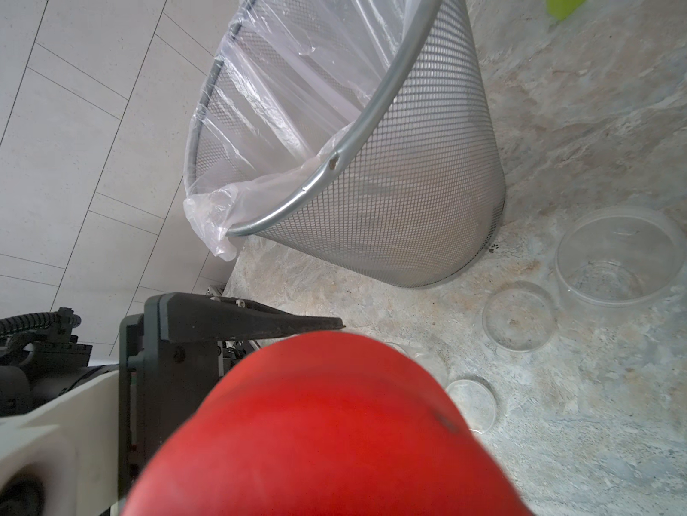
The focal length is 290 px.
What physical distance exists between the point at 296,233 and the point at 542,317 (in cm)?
27.9

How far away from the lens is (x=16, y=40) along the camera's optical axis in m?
0.43

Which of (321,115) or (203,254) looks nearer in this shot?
(321,115)

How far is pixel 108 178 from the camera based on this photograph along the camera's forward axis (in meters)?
0.56

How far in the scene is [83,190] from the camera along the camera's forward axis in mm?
538

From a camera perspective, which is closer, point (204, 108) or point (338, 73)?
point (204, 108)

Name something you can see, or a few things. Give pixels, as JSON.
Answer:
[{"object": "red lid", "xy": [325, 429]}, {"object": "empty clear jar", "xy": [619, 259]}]

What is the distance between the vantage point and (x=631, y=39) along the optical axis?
0.35 meters

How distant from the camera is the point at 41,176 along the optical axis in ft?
1.62

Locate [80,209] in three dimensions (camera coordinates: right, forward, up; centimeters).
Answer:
(-52.9, 54.5, 9.0)

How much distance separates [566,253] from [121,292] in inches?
32.53

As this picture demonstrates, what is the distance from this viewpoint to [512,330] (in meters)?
0.33

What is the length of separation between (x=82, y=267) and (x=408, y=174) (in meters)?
0.71

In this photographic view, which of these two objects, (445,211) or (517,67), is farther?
(517,67)

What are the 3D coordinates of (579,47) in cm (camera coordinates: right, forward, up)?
(27.6, 37.6, 23.0)

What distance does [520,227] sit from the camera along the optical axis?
35.9 cm

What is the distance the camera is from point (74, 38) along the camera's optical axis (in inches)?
18.52

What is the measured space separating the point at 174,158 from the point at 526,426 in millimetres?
745
